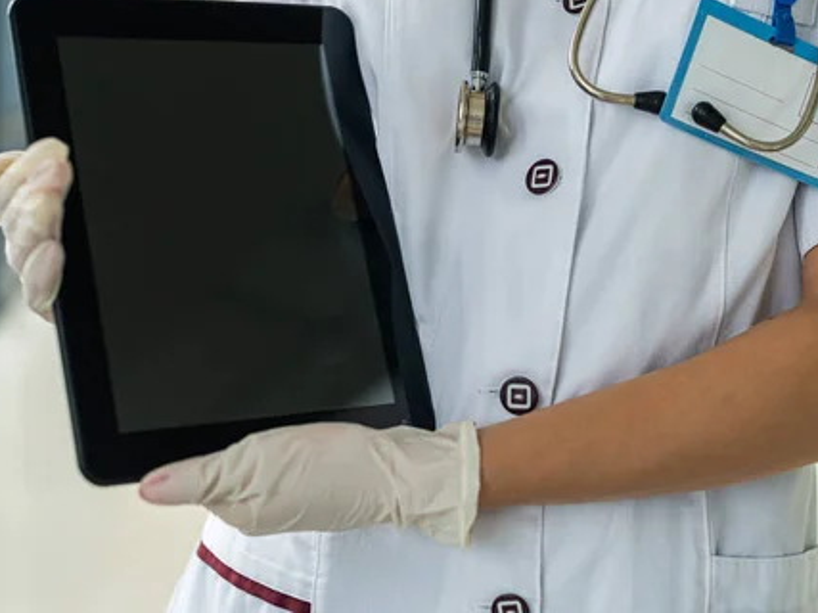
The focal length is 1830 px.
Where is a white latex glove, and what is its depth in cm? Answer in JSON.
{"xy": [336, 479], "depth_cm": 93.2}
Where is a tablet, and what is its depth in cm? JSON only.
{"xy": [217, 227], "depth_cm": 96.5}
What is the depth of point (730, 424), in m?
0.93
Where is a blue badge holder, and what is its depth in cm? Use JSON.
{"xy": [767, 37], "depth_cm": 98.4}
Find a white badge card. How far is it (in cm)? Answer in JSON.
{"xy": [765, 92], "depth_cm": 98.4}
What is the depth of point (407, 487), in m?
0.94
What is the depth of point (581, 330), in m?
0.99
